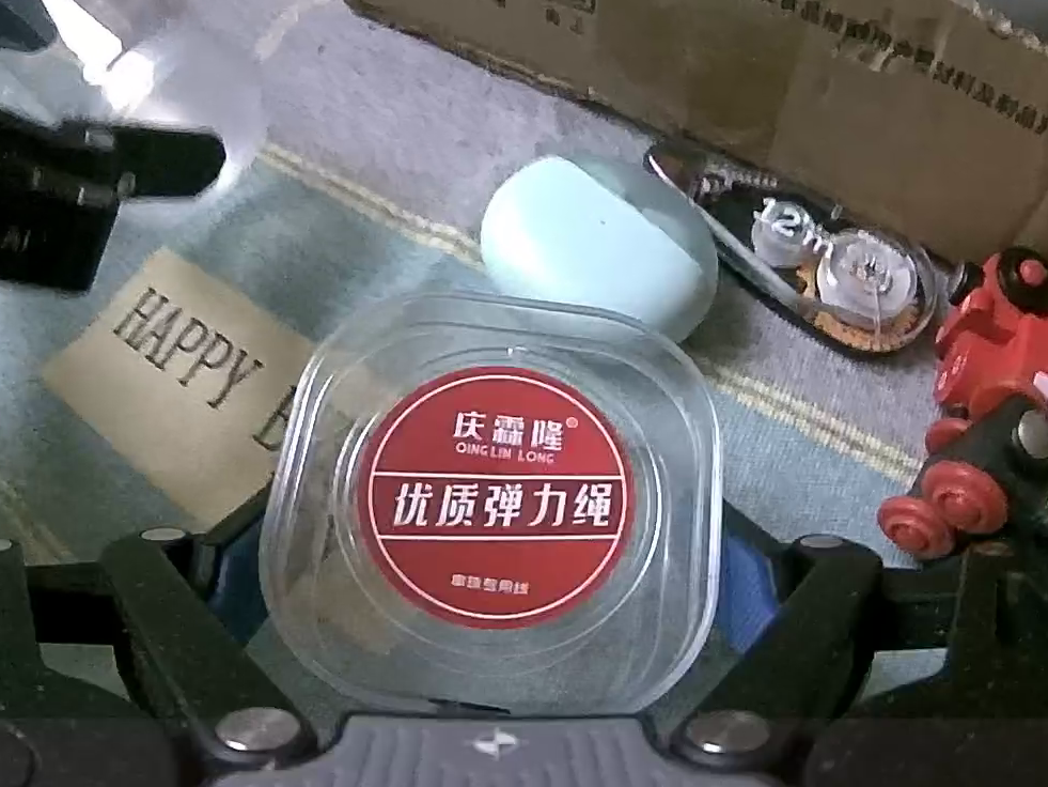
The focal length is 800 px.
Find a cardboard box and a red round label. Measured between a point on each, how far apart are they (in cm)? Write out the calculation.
Cardboard box: pixel (768, 12), depth: about 17.2 cm
Red round label: pixel (496, 505), depth: about 11.3 cm
Difference in the image plane: about 11.9 cm
Depth difference = 17.2 - 11.3 = 5.9 cm
Total distance = sqrt(difference in the image plane^2 + depth difference^2) = sqrt(11.9^2 + 5.9^2) = 13.3 cm
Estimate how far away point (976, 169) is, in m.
0.168
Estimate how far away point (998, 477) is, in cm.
12.5
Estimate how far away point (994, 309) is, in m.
0.167
